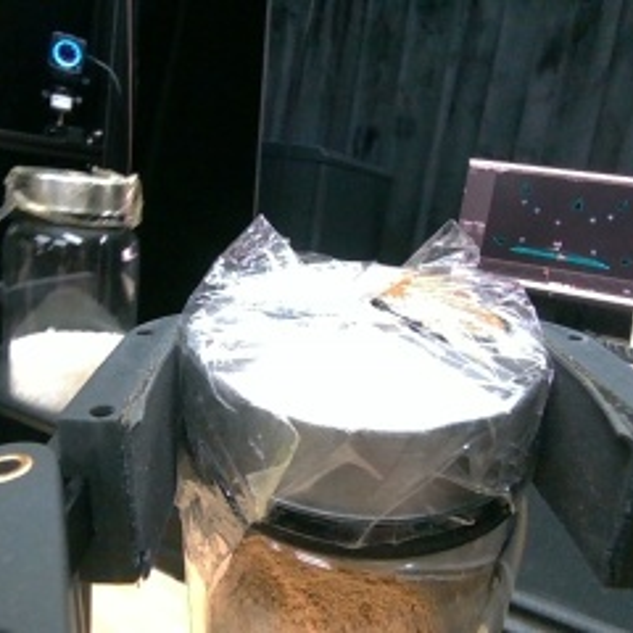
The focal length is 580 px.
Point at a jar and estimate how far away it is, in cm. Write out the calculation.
Position in the image: (72, 246)
Opposite edges: (4, 288), (135, 293)
Span in the image = sqrt((135 - 4)**2 + (293 - 288)**2) = 131 px
True span ~ 5.5 cm
Distance from the camera = focal length * true span / span in the image = 580 * 5.5 / 131 = 24.4 cm
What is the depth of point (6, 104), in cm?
121.0
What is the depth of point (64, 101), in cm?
127.4
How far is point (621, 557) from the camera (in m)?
0.073
